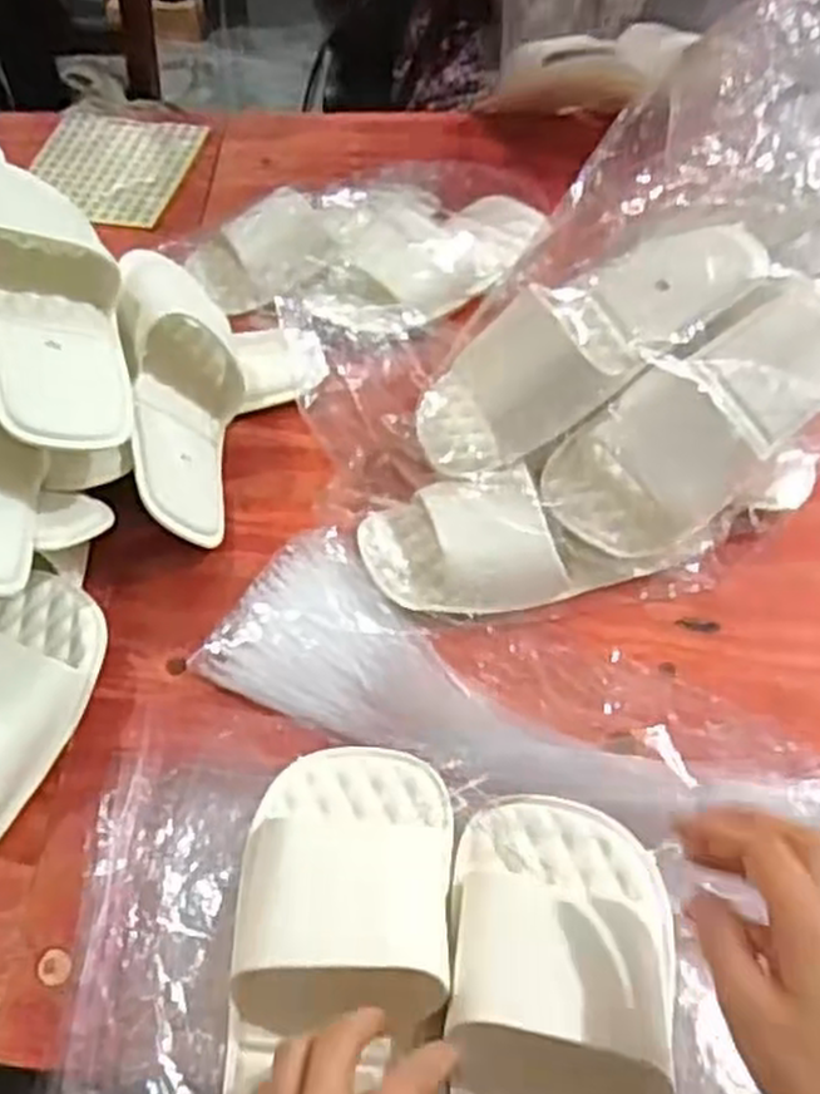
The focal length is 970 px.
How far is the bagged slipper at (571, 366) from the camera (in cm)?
62.1
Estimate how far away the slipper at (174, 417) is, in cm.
68.7
